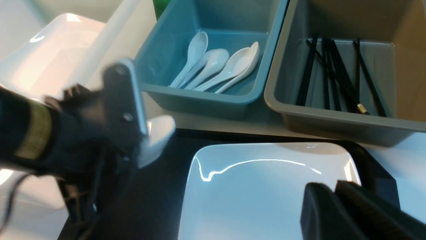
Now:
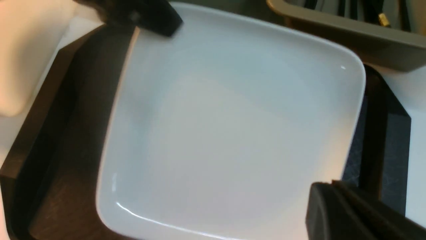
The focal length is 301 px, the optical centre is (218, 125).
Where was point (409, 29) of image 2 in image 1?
[384, 114]
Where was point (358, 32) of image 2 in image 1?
[342, 120]
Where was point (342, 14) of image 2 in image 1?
[328, 107]
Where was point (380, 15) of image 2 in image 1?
[358, 105]
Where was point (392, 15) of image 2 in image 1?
[369, 105]
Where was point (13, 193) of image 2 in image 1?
out of view
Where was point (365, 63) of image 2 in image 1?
[354, 143]
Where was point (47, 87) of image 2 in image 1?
hidden
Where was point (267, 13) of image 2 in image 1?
[266, 111]
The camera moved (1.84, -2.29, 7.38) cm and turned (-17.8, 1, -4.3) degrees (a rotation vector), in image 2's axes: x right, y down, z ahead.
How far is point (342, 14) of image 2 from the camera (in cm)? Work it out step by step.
In image 1: (328, 107)
Lens distortion: small
With the camera's turn undone = (328, 107) rotated by (17.8, -1, 4.3) degrees = (334, 18)
Parallax in x = 334 - 342 = -8 px, too small to triangulate
Depth ~ 40.8 cm
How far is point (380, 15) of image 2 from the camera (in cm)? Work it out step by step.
In image 1: (358, 105)
Lens distortion: small
With the camera's turn undone = (358, 105) rotated by (17.8, -1, 4.3) degrees = (366, 18)
Parallax in x = 366 - 380 = -14 px
Pixels from centre = 366 - 218 = 148 px
Depth = (focal length * move right - pixels from centre * move ahead) / parallax = (301 * 1.84 - 148 * 7.38) / (-14) = (553.84 - 1092.24) / (-14) = -538.4 / (-14) = 38.5 cm
